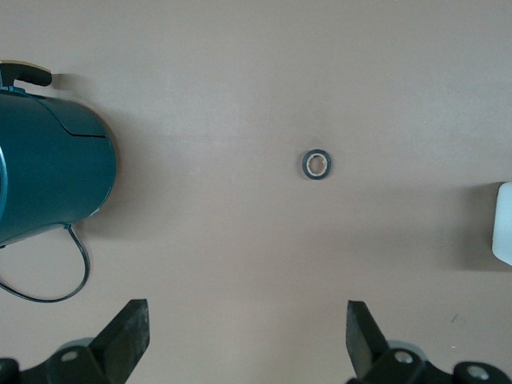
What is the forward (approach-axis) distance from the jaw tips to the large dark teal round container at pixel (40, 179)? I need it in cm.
27.2 centimeters.
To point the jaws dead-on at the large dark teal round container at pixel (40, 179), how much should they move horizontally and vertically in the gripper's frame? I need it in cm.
The gripper should go 28.4 centimeters to the left and 6.0 centimeters up.
